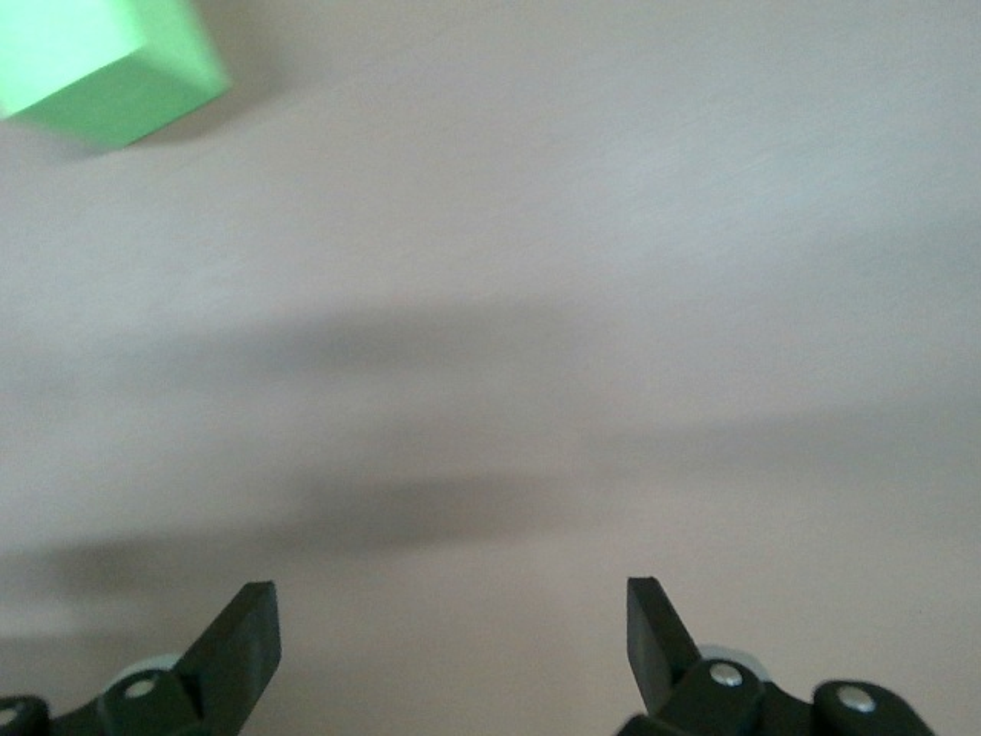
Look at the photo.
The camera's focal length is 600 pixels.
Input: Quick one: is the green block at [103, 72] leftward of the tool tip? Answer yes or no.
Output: Yes
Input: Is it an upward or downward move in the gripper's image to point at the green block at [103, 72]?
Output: Up
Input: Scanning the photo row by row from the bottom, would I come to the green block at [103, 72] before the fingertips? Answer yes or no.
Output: No
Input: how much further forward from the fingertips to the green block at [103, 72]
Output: 7.3 cm
